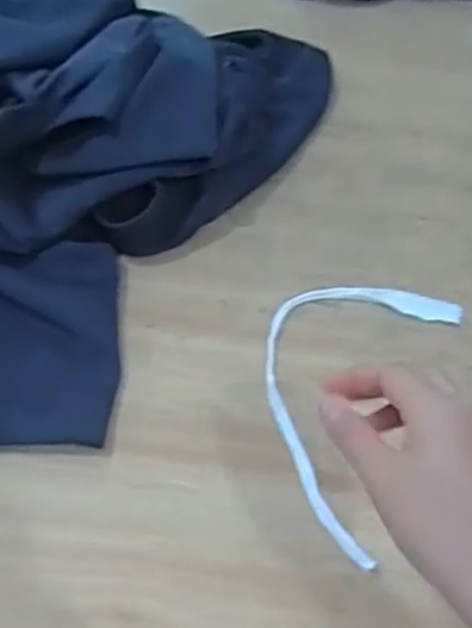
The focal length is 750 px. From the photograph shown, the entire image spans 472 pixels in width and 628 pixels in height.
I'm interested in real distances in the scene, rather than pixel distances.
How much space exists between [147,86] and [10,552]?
1.184ft

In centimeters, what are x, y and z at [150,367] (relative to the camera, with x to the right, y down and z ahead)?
(-6.1, 3.9, 53.3)

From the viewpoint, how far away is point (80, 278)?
1.838ft

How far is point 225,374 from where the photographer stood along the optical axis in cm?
54.0

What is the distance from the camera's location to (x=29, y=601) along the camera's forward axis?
0.400 meters

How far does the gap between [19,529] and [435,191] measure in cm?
47.9

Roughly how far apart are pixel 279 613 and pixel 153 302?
251 mm

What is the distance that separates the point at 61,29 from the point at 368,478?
1.486ft

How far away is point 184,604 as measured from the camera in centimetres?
42.4

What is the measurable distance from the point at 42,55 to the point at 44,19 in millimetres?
38

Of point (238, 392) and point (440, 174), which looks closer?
point (238, 392)

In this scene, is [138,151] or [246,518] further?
[138,151]

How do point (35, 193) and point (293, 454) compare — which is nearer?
point (293, 454)

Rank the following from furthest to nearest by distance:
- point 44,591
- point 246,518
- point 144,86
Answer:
point 144,86 → point 246,518 → point 44,591

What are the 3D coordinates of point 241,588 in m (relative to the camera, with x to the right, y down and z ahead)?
(0.003, 0.162, 0.436)

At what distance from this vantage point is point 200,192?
2.024 feet

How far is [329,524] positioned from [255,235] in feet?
0.865

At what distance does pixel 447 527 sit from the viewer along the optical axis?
1.045ft

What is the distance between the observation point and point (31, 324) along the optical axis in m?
0.532

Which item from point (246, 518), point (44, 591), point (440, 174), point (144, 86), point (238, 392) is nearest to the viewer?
point (44, 591)

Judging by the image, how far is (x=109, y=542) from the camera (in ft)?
1.437

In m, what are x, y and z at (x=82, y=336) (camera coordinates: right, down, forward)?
(-0.110, 0.017, 0.534)

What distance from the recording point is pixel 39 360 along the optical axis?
0.516 m
